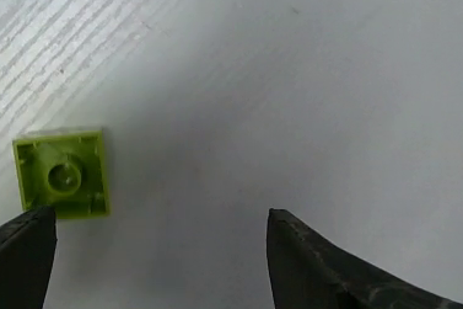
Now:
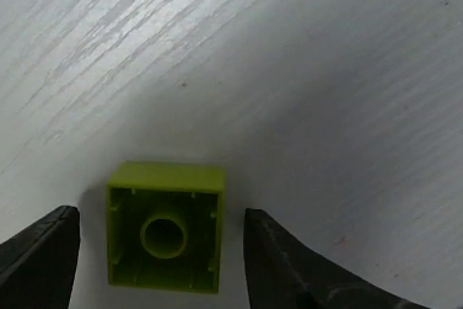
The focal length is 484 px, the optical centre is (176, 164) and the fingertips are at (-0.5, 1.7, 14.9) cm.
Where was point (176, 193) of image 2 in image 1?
[67, 141]
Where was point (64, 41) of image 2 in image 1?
out of view
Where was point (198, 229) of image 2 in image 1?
[88, 167]
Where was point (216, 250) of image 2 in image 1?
[103, 179]
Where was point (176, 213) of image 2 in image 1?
[70, 157]
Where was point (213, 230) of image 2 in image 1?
[99, 165]
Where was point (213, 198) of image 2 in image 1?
[94, 140]
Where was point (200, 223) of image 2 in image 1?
[89, 162]
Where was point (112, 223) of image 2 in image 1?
[22, 175]
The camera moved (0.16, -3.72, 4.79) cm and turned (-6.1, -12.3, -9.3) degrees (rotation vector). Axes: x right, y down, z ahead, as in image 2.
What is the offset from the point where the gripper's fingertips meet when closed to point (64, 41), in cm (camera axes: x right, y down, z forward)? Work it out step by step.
Match in image 1: out of view, so can't triangulate
Depth ~ 14.2 cm
Right of the camera = (x - centre x) * depth / focal length = (64 - 176) * 14.2 / 484 = -3.3 cm
Down from the camera = (y - centre y) * depth / focal length = (41 - 164) * 14.2 / 484 = -3.6 cm
Offset = (right, down, depth) - fingertips = (-3.3, -3.6, 14.2) - (-0.5, 1.7, 14.9) = (-2.8, -5.3, -0.7) cm
If I closed now, would that point be between the fingertips? no
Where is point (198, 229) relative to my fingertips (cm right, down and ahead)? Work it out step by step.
Match in image 1: (88, 167)
Lens distortion: small
With the camera's turn undone = (88, 167) rotated by (6.1, 12.3, 9.3) degrees = (197, 110)
Shift in y = 110 - 229 = -119 px
Pixels from centre = 110 - 164 = -54 px
Depth = (focal length * move down - pixels from centre * move ahead) / shift = (484 * (-3.72) - (-54) * 4.79) / (-119) = (-1800.48 - (-258.66)) / (-119) = -1541.82 / (-119) = 13.0 cm
Right of the camera = (x - centre x) * depth / focal length = (198 - 176) * 13.0 / 484 = 0.6 cm
Down from the camera = (y - centre y) * depth / focal length = (229 - 164) * 13.0 / 484 = 1.7 cm
Offset = (right, down, depth) - fingertips = (0.6, 1.7, 13.0) - (-0.5, 1.7, 14.9) = (1.1, 0.0, -1.9) cm
If I closed now, would that point be between the fingertips? maybe
